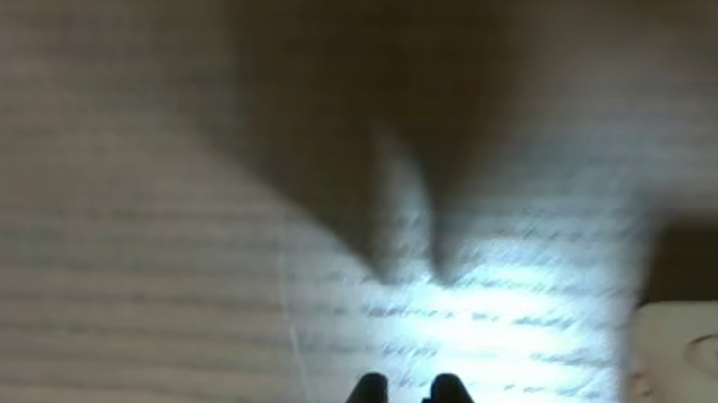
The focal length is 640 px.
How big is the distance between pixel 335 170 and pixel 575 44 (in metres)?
0.041

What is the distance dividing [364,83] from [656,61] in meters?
0.043

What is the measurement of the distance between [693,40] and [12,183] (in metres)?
0.111

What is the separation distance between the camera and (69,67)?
10.2cm

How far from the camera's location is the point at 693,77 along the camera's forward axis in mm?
90

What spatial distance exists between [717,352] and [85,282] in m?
0.108

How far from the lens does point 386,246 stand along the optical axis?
0.356 ft

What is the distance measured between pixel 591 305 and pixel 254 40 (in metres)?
0.071

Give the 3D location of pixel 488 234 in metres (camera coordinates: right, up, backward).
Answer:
(0.022, -0.005, -0.105)

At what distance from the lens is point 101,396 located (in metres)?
0.132

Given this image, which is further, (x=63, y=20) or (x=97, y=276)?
(x=97, y=276)

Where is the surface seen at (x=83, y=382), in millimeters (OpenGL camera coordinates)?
(-54, -36, -131)

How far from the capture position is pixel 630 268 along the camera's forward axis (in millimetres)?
104

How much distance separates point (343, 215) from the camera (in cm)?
10.7

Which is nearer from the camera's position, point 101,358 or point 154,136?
point 154,136

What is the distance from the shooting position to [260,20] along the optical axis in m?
0.095

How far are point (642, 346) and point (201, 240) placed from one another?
3.00 inches

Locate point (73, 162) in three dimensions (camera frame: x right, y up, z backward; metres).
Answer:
(-0.047, 0.007, -0.109)

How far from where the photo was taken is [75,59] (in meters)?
0.101

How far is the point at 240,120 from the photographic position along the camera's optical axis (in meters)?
0.102
